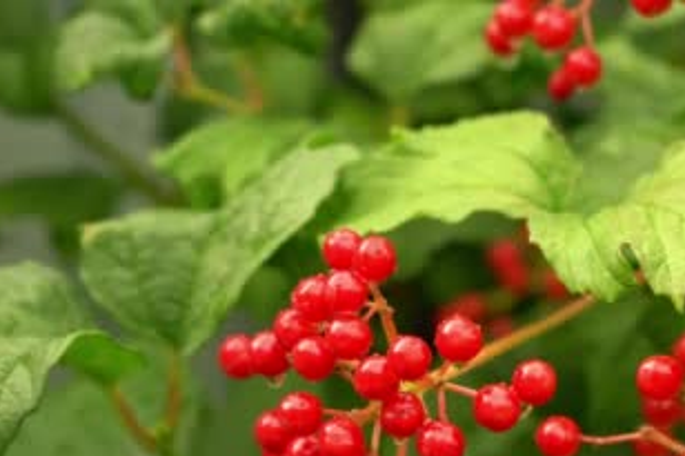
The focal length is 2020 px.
In this picture, how far from the camera is the green leaf @ (x=203, y=250)?
1. 17.5 in
2. 8.0 in
3. 38.4 in
Answer:
1.
What is the depth value of the berry bunch @ (x=388, y=408)?
1. 30.5 in
2. 61.5 in
3. 15.2 in
4. 123.8 in
Answer:
3.
